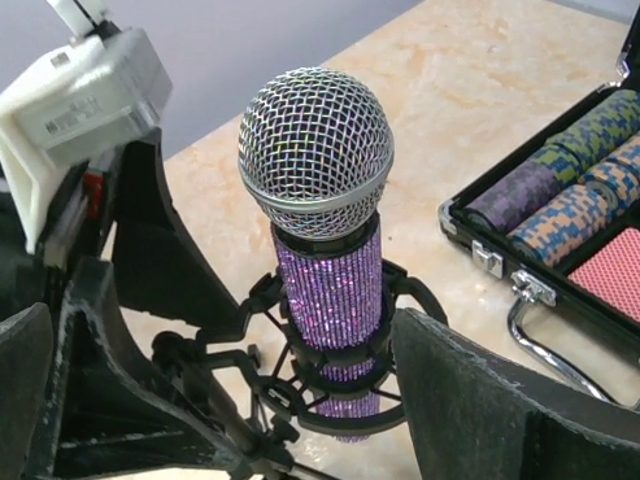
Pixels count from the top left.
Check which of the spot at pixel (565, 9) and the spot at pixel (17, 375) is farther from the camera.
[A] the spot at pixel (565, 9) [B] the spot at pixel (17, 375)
A
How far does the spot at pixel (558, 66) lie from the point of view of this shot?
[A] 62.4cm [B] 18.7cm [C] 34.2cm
A
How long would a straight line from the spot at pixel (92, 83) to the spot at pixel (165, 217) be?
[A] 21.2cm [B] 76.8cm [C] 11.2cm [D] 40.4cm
C
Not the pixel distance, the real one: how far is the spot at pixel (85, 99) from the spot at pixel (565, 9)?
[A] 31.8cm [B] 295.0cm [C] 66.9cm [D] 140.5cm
C
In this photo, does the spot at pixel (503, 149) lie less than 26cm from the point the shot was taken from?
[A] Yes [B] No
B
